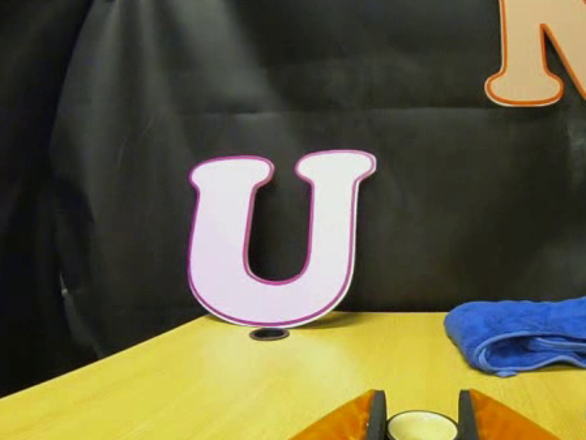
<question>From where the camera stands, is the point at [572, 383] or the point at [197, 291] closer?</question>
<answer>the point at [572, 383]</answer>
<question>From where the camera stands, is the point at [283, 350] or the point at [462, 192] closer?</question>
<answer>the point at [283, 350]</answer>
<question>From where the camera stands, is the point at [529, 80] or the point at [221, 430] closer?</question>
<answer>the point at [221, 430]</answer>
<question>How far away does the point at [478, 59] sit from the point where this was shot? Roughly is fine.</question>
<answer>505 millimeters</answer>
<question>What is the distance between the point at [529, 80] and the point at [197, 291], measured point to point? Roughly is fine.</question>
<answer>568 millimeters</answer>
